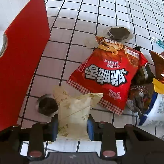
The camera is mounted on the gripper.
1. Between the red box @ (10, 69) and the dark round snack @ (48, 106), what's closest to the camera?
The red box.
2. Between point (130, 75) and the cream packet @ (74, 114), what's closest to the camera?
The cream packet @ (74, 114).
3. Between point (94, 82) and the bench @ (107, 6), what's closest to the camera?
Point (94, 82).
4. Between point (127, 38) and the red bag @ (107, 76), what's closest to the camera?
The red bag @ (107, 76).
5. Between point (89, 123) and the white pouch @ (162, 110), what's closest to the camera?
Point (89, 123).
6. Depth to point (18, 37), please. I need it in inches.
4.9 inches.
